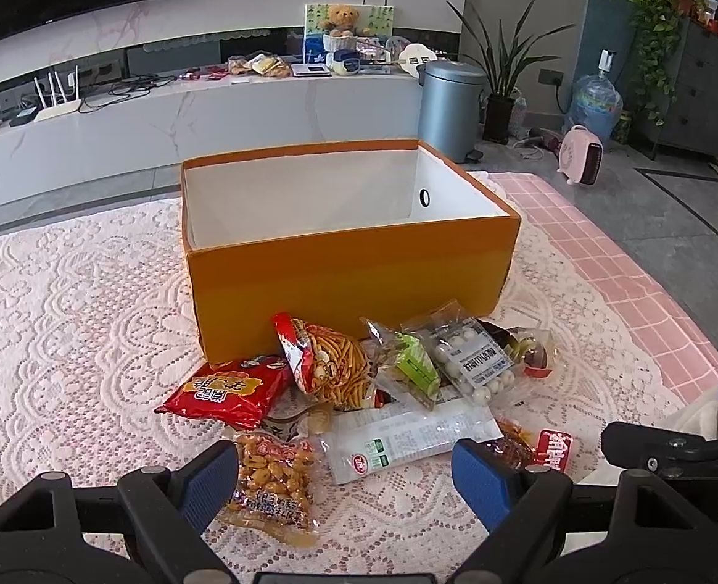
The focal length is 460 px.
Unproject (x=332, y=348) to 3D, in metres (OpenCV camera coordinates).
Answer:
(-0.021, 0.043, 0.354)

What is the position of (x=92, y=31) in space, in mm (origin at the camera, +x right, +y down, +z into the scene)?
(-1066, -1107, 1435)

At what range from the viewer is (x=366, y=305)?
0.406 metres

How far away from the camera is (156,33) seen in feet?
5.108

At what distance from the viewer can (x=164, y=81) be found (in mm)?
1678

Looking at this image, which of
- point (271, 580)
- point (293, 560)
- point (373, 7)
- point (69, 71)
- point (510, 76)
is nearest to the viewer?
point (271, 580)

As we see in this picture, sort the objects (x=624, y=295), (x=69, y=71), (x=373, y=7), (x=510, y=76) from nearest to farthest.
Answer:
(x=624, y=295), (x=69, y=71), (x=373, y=7), (x=510, y=76)

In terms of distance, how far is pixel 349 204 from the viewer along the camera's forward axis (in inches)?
23.07

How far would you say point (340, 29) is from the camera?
5.675 feet

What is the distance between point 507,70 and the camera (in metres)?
1.904

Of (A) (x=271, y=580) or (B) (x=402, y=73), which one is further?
(B) (x=402, y=73)

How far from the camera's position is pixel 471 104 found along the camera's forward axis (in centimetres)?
169.3

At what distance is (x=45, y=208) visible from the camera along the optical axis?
1.469 meters

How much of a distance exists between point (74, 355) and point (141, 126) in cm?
147.1

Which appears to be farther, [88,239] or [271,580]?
[88,239]

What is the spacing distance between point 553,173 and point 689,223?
28.10 inches

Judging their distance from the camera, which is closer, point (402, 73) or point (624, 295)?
point (624, 295)

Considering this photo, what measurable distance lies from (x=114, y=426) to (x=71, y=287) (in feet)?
0.755

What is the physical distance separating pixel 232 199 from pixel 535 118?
2.323 m

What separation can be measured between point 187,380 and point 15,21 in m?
1.872

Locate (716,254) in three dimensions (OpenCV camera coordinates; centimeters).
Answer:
(154.7, -21.0, 154.9)

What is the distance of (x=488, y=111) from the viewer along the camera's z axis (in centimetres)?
204.5

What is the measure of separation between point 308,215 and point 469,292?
9.26 inches
